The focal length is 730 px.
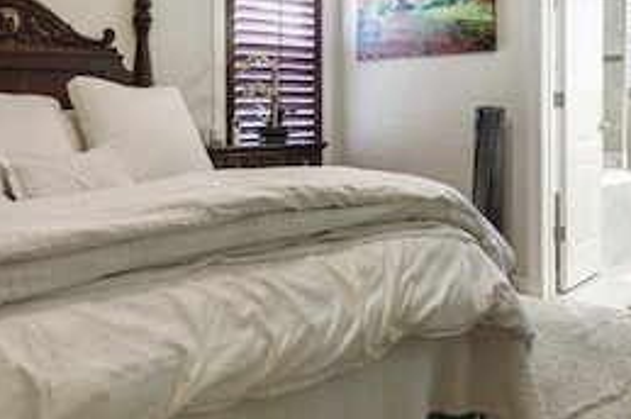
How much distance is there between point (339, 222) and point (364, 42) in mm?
3100

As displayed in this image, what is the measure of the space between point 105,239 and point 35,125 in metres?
1.71

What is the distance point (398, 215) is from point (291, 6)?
291 cm

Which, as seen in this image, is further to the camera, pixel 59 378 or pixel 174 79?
pixel 174 79

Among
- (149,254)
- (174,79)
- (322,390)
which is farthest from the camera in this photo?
(174,79)

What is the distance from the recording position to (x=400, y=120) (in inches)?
183

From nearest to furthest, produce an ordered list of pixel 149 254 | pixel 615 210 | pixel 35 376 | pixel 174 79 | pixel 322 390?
pixel 35 376, pixel 149 254, pixel 322 390, pixel 174 79, pixel 615 210

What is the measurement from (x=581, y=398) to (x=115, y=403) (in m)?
1.99

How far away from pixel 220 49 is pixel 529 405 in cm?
280

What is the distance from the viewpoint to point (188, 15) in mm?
4092

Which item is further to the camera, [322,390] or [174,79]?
[174,79]

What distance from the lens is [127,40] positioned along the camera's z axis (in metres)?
3.84

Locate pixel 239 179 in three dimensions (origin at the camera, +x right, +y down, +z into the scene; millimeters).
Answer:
(-223, -92, 2077)

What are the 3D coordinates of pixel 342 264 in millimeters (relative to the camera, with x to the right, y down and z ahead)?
(57, 127, 1829)

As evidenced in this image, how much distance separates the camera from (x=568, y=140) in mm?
4231

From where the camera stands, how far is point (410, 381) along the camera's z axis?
2052 millimetres

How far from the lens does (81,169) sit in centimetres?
264

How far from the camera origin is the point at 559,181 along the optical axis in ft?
13.8

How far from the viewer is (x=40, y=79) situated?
3.42 m

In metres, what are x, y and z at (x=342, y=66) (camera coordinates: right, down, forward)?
(0.17, -0.99, 4.95)

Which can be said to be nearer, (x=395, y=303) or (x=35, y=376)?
(x=35, y=376)

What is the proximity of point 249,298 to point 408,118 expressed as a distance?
317cm

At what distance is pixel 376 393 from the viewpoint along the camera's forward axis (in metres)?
1.96
